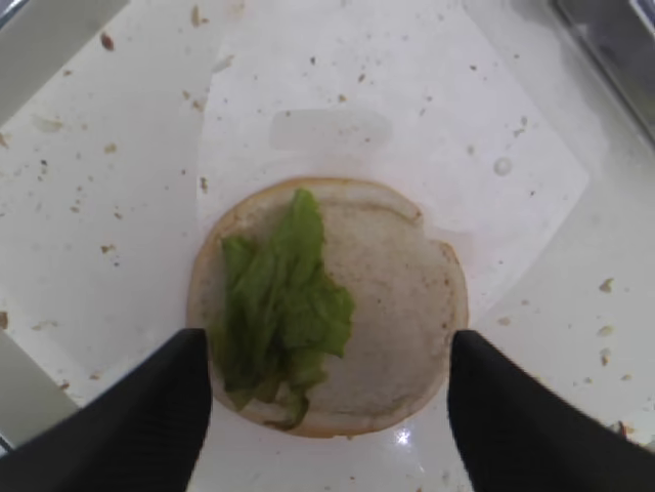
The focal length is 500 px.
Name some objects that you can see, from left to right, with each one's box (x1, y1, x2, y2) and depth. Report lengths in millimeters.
1. brown crumb: [100, 32, 115, 51]; 161 mm
2. round bread bun: [187, 178, 468, 438]; 163 mm
3. green lettuce leaf: [210, 190, 354, 429]; 146 mm

